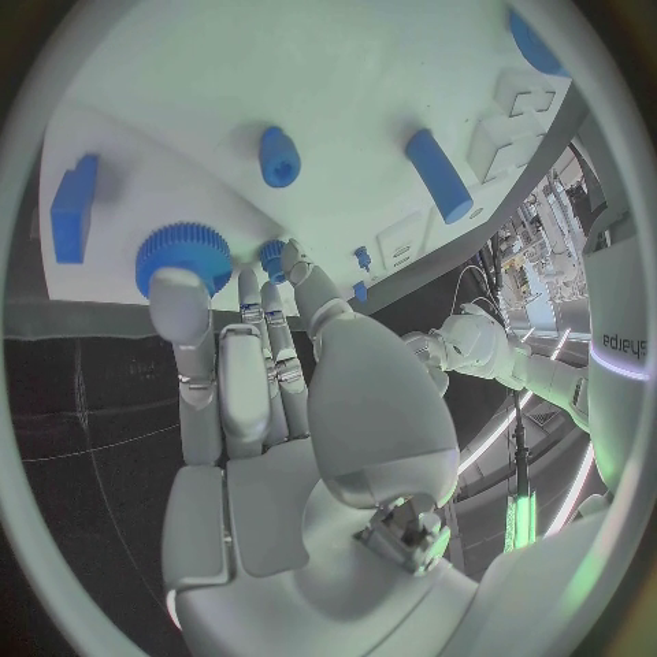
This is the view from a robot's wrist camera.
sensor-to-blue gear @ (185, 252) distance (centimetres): 7.6
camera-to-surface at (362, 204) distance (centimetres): 11.5
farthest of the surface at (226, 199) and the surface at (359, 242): surface at (359, 242)
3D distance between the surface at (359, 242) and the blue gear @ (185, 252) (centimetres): 15.1
